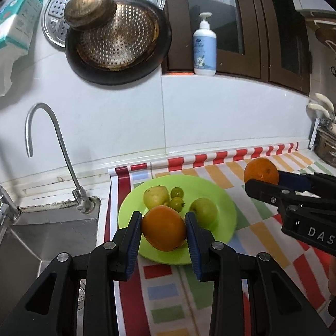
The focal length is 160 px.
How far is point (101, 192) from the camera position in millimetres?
369

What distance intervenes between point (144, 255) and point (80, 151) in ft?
0.989

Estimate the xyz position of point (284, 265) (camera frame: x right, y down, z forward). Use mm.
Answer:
(199, 160, 173)

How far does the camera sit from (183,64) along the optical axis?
37.3 centimetres

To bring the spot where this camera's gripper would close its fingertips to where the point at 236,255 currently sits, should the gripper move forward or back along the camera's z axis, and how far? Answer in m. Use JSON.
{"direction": "back", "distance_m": 0.066}

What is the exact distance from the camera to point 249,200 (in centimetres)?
31.8

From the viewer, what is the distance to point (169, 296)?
0.164m

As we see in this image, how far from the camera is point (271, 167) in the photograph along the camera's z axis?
0.140m

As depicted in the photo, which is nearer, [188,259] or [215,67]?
[188,259]

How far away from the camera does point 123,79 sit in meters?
0.288

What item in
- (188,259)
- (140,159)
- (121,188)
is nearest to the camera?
(188,259)

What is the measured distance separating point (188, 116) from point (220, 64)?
21.2 cm

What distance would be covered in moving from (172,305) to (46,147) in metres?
0.441

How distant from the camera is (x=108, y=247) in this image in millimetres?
70

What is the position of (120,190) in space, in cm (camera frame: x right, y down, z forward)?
(-11.5, 5.5, 37.2)

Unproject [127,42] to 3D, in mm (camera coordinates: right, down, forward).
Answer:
(-75, -242, 227)

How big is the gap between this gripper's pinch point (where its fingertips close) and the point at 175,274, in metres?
0.134

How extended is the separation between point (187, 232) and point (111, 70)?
312 mm

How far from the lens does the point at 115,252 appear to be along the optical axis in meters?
0.069

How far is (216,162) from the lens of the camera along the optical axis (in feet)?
1.481

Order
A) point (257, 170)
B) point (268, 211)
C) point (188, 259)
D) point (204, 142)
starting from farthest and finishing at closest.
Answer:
point (204, 142)
point (268, 211)
point (188, 259)
point (257, 170)

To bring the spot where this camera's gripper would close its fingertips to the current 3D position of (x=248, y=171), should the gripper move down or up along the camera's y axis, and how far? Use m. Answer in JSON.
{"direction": "up", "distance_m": 0.038}

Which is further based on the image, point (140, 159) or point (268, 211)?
point (140, 159)

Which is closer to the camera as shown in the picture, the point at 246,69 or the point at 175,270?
the point at 175,270

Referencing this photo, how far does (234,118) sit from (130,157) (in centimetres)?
31.7

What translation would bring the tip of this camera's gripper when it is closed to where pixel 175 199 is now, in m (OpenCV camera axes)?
(0.018, 0.017, 0.166)

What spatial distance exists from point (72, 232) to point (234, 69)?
2.069 ft
